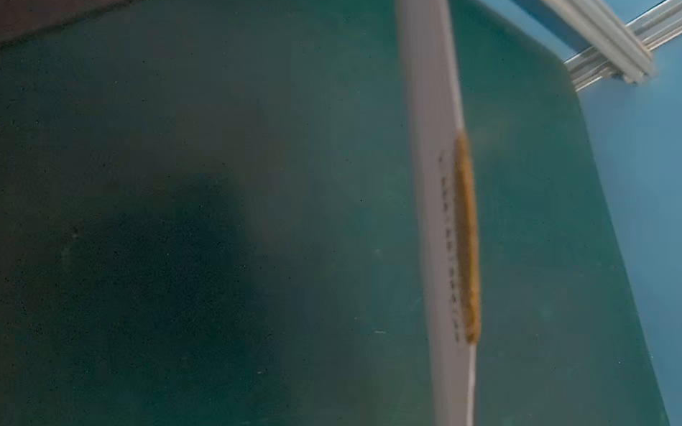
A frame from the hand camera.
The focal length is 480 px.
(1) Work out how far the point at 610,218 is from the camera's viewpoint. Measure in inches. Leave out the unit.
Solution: 21.0
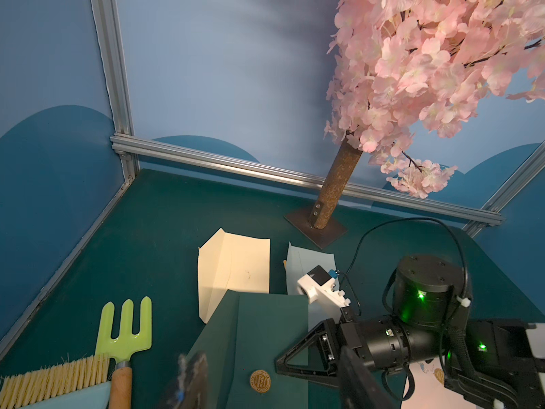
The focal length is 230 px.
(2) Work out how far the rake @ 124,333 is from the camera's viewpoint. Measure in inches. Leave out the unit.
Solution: 13.0
